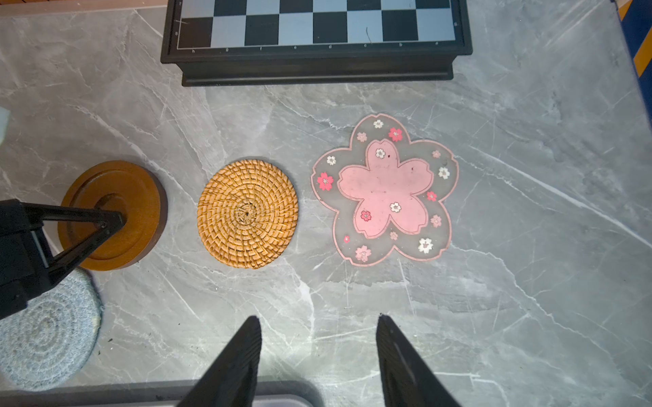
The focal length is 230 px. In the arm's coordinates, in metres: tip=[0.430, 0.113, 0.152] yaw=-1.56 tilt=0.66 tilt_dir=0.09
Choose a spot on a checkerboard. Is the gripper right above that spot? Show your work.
Checkerboard: at (318, 24)
Going straight down, the gripper lands at: (323, 278)
Gap right in the picture ≈ -0.002 m
Gap up in the picture ≈ 0.241 m
Picture right, in the arm's axes = (cos(yaw), sin(yaw)) = (cos(-1.56), sin(-1.56)) = (0.011, -1.000)
Picture up, in the arm's axes = (-sin(yaw), cos(yaw)) = (1.000, 0.011)
Move = gap right · picture right + gap up · picture up = -0.002 · (0.011, -1.000) + 0.241 · (1.000, 0.011) = (0.241, 0.005) m
New position = tip + move = (0.430, 0.113) + (0.241, 0.005) = (0.671, 0.118) m
Distance to move = √(0.241² + 0.005²) = 0.241 m
Lined up (within 0.02 m)? 0.241 ≥ 0.02, so no
